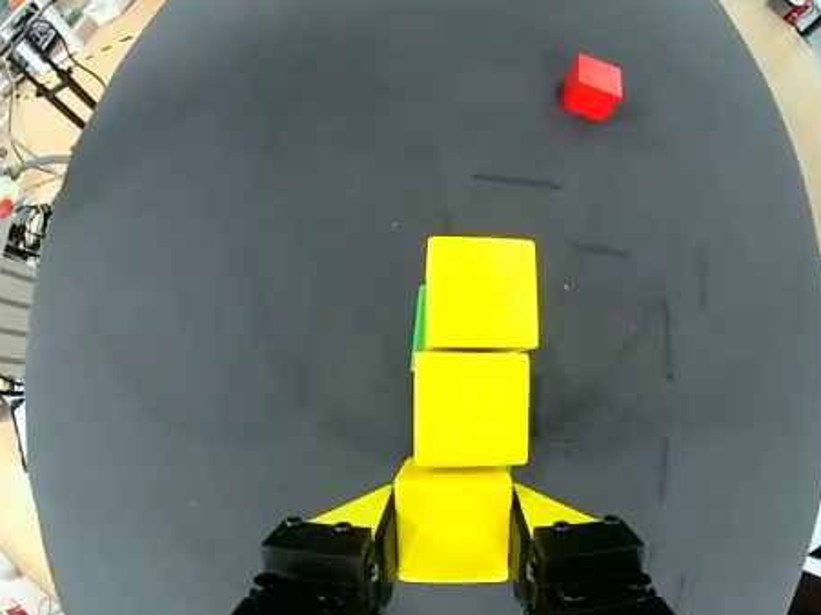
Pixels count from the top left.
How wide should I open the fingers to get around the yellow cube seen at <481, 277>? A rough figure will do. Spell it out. Three centimetres.
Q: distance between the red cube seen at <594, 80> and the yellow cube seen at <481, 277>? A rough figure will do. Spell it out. Eighteen centimetres.
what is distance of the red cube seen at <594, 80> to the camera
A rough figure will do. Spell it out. Eighteen centimetres.
